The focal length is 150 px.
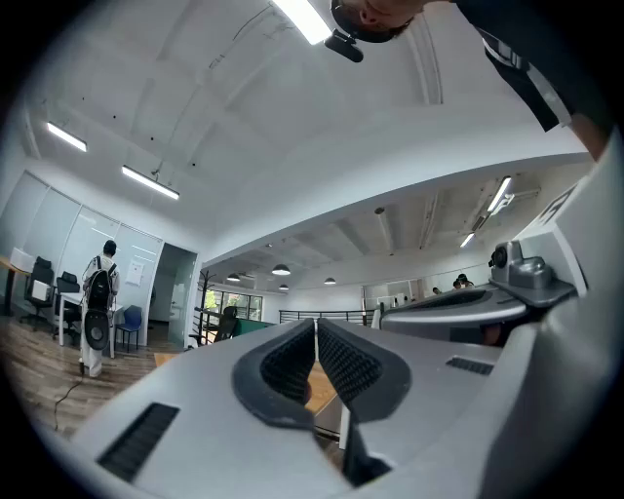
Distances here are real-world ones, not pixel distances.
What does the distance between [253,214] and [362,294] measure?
17.063 feet

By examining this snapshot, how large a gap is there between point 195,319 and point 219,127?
156.38 inches

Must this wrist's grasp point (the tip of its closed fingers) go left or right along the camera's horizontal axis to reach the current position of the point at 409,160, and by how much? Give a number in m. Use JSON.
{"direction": "right", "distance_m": 0.950}

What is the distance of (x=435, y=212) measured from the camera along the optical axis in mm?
3062

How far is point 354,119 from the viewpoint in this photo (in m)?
1.638

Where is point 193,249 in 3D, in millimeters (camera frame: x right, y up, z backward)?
(-2872, -14, -2989)

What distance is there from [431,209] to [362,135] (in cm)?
277.6

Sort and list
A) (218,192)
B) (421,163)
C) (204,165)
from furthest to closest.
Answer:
(218,192) → (204,165) → (421,163)

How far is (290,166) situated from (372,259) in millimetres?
4875

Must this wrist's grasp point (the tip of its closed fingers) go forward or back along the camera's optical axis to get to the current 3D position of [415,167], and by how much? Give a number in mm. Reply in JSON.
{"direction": "forward", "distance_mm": 989}

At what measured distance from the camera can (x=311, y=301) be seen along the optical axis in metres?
6.563

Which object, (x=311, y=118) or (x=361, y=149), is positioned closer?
(x=361, y=149)

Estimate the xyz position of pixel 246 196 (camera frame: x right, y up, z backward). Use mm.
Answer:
(-1382, 1093, -2828)

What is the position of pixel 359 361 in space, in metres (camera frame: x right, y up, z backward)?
(0.025, -0.059, -0.063)

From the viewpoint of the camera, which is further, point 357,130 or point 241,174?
point 241,174

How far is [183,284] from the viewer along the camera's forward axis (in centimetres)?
296.2

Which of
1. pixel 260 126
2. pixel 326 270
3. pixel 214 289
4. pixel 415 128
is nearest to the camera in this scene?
pixel 415 128

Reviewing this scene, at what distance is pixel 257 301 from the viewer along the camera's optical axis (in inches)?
249.93

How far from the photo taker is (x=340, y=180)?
61.06 inches

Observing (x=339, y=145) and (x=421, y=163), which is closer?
(x=421, y=163)

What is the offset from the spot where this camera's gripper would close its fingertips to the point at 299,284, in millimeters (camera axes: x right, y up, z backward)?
(-613, -1693, -6909)

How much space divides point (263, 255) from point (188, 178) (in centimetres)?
384.8

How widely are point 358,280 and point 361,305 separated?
106.5 cm

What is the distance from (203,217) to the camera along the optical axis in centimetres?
321.1

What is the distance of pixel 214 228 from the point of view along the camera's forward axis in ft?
11.251

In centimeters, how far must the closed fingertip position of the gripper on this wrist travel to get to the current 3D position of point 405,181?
145.5

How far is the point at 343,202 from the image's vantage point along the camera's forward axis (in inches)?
55.99
